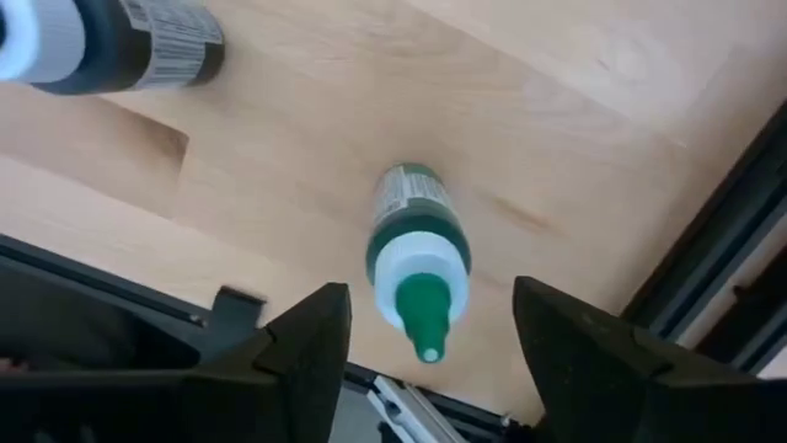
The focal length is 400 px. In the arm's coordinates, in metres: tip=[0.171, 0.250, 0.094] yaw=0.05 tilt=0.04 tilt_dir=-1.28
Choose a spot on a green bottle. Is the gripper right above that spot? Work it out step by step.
Green bottle: pixel (418, 246)
Where the gripper would land: (433, 291)
Error right in the picture ≈ -0.004 m
Error up in the picture ≈ 0.011 m
Picture right, in the arm's axes = (cos(yaw), sin(yaw)) = (cos(0.05), sin(0.05)) = (0.999, 0.050)
Picture up, in the arm's axes = (-sin(yaw), cos(yaw)) = (-0.050, 0.999)
Move = error right · picture right + error up · picture up = -0.004 · (0.999, 0.050) + 0.011 · (-0.050, 0.999) = (-0.005, 0.011) m
Target = tip + move = (0.171, 0.250) + (-0.005, 0.011) = (0.166, 0.261) m
Distance to move = √((-0.005)² + 0.011²) = 0.012 m
Lined up (within 0.02 m)? 0.012 < 0.02, so yes
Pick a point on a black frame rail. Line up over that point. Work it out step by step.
Black frame rail: pixel (726, 246)
Where the gripper would land: (433, 291)
Error right in the picture ≈ 0.150 m
Error up in the picture ≈ -0.024 m, ignoring height (the point only appears above the landing spot because of the viewpoint)
Picture right, in the arm's axes = (cos(yaw), sin(yaw)) = (cos(0.05), sin(0.05)) = (0.999, 0.050)
Picture up, in the arm's axes = (-sin(yaw), cos(yaw)) = (-0.050, 0.999)
Move = error right · picture right + error up · picture up = 0.150 · (0.999, 0.050) + (-0.024) · (-0.050, 0.999) = (0.151, -0.016) m
Target = tip + move = (0.171, 0.250) + (0.151, -0.016) = (0.322, 0.234) m
Distance to move = √(0.151² + (-0.016)²) = 0.152 m
Lined up already (within 0.02 m)? 0.152 ≥ 0.02, so no
